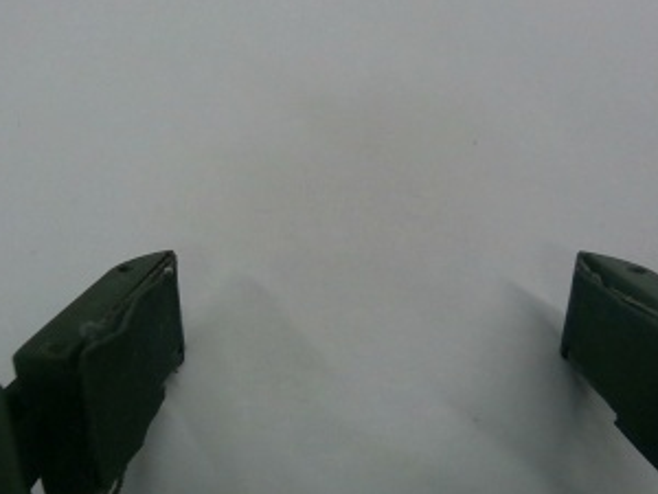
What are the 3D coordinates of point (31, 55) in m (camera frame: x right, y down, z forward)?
(-0.091, -0.059, 0.146)

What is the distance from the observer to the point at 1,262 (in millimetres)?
113

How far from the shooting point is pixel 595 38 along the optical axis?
157 mm

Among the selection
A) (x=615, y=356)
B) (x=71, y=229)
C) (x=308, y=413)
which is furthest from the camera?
(x=71, y=229)

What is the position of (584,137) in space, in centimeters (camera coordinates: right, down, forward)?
(7.2, -3.1, 13.4)

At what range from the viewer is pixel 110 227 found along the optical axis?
0.385 ft

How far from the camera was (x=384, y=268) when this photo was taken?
4.41 inches

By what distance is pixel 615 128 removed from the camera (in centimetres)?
13.7

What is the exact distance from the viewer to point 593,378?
80mm

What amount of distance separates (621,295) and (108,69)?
146mm

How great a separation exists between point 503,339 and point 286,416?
50 millimetres

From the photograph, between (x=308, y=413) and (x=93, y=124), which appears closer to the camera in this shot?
(x=308, y=413)

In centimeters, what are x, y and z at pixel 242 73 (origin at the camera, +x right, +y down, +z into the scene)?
(-2.6, -5.2, 14.4)

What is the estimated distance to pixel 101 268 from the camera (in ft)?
0.37

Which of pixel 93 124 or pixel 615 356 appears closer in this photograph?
pixel 615 356

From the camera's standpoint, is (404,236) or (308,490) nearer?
(308,490)

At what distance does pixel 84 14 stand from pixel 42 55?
0.02 meters

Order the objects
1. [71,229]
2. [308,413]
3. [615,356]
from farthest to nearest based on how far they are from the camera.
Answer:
[71,229] → [308,413] → [615,356]

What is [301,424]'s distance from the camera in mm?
95

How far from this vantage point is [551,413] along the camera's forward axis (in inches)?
3.81

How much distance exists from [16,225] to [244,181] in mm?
57

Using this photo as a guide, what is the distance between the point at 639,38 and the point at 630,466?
13.7cm

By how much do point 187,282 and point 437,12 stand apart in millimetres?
124
